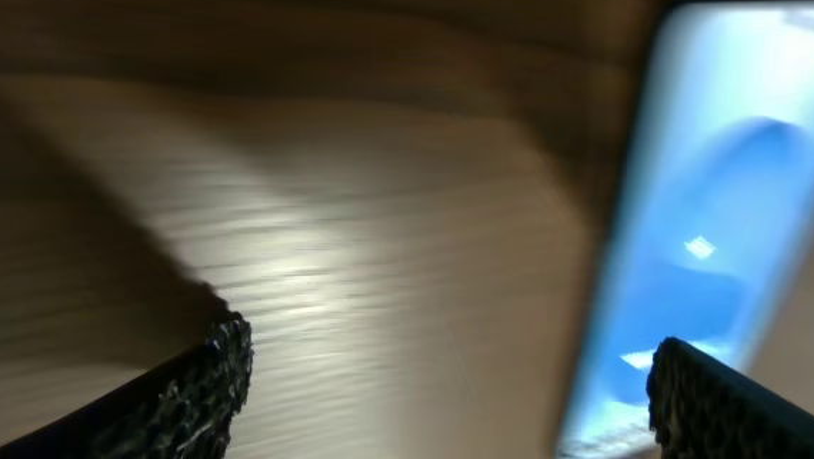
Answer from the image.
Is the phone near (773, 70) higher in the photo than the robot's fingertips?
yes
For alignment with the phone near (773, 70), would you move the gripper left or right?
right
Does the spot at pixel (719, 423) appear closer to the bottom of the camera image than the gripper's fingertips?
yes
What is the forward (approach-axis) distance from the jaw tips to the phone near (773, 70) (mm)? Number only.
35
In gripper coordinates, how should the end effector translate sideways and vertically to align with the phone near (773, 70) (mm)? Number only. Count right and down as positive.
[74, -53]
